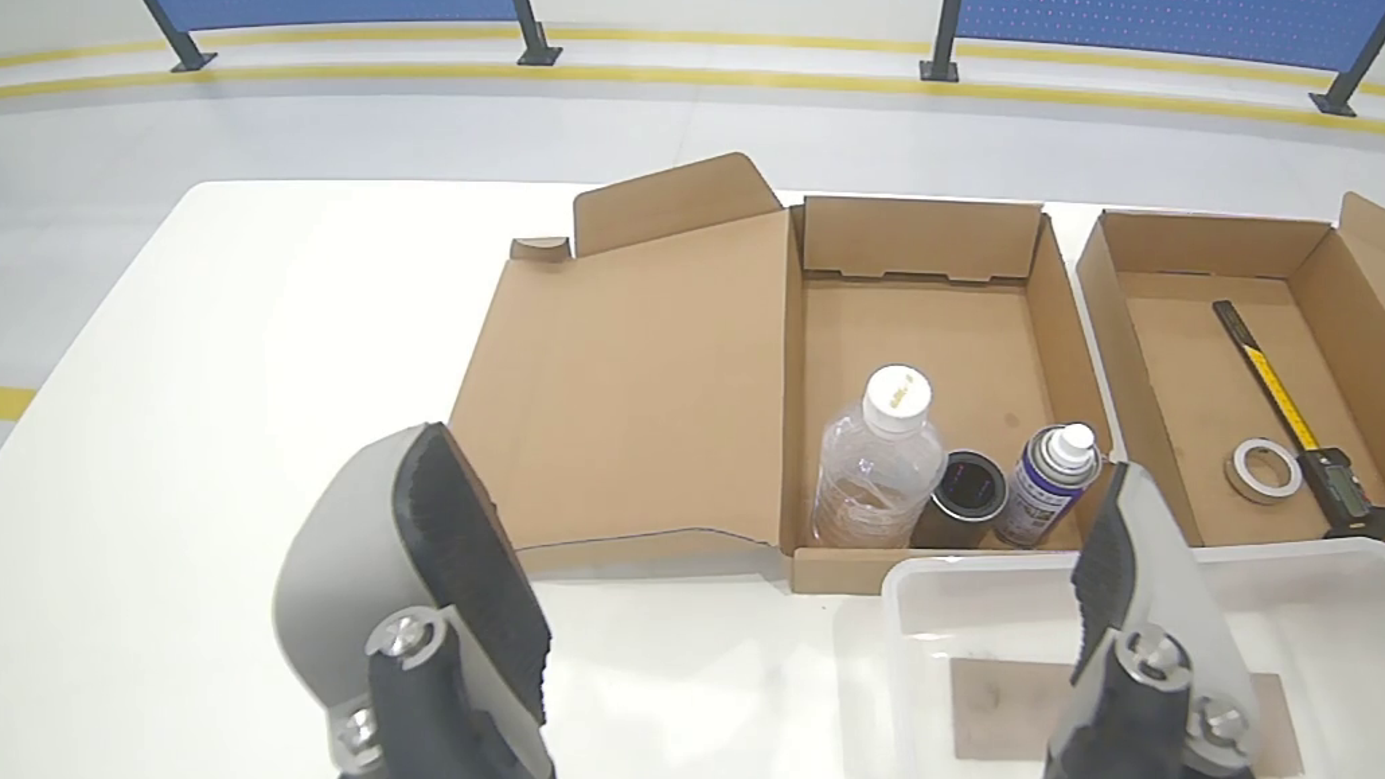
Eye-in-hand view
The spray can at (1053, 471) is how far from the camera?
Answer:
I'd say 37.2 cm.
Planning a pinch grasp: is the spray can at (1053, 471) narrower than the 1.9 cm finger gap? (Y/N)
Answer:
N
